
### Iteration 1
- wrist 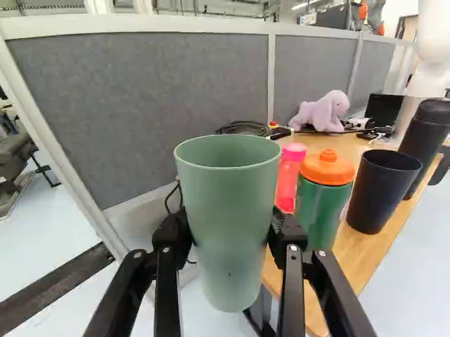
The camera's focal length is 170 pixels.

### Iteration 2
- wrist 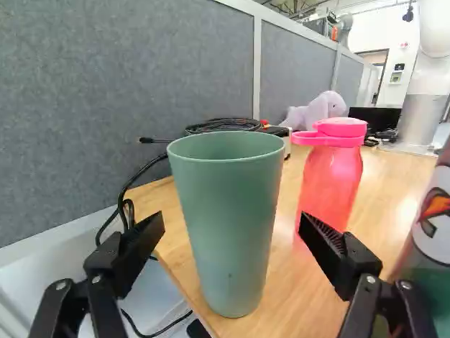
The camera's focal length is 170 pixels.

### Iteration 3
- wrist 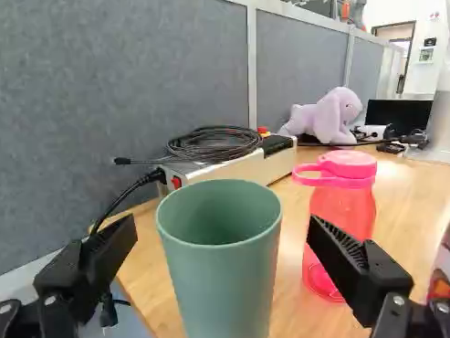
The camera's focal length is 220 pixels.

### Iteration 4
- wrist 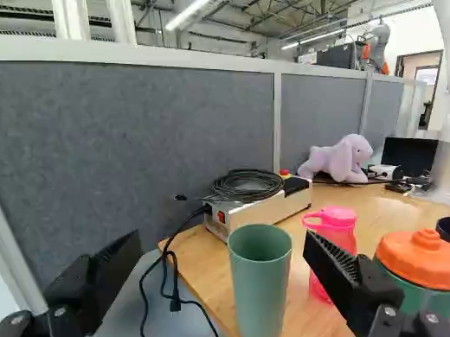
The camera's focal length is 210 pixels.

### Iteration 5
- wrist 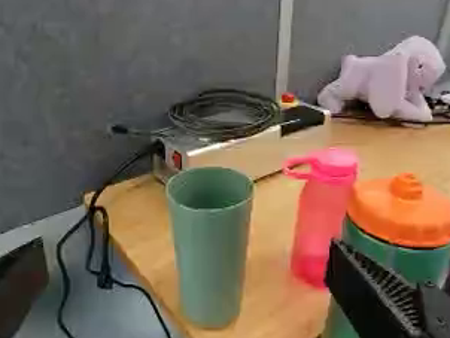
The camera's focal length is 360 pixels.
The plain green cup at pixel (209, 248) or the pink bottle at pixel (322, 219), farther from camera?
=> The pink bottle
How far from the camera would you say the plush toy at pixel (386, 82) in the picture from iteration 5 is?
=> 87.3 centimetres
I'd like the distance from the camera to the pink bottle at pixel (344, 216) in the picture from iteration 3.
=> 21.7 centimetres
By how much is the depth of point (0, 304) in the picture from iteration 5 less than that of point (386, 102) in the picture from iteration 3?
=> 105.4 centimetres
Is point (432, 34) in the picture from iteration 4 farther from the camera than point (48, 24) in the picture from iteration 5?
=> Yes
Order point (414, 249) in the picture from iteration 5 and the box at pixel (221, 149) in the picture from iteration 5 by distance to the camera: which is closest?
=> Point (414, 249) in the picture from iteration 5
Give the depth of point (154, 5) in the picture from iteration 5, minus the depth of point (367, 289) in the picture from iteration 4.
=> 53.0 centimetres
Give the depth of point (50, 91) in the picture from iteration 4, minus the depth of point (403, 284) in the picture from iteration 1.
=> -41.7 centimetres
